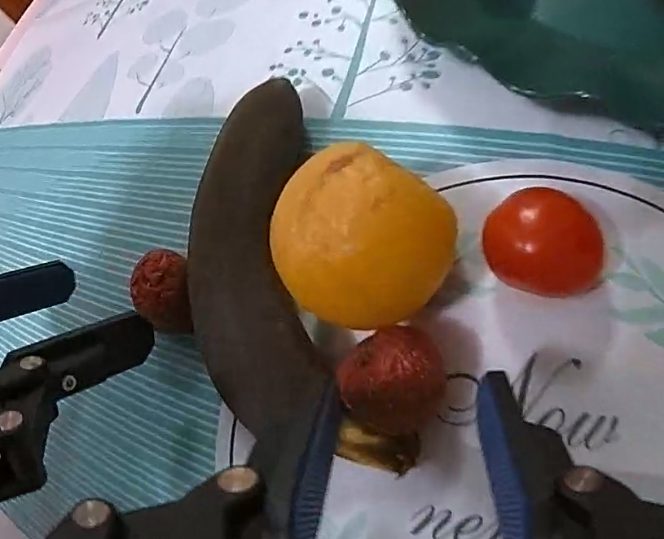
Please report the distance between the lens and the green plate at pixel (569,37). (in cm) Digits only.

16.9

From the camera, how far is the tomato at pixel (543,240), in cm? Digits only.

12.8

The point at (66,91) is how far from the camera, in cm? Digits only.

30.4

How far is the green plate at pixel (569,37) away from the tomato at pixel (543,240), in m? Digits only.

0.103

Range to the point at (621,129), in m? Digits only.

0.154

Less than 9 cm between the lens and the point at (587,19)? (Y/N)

N.

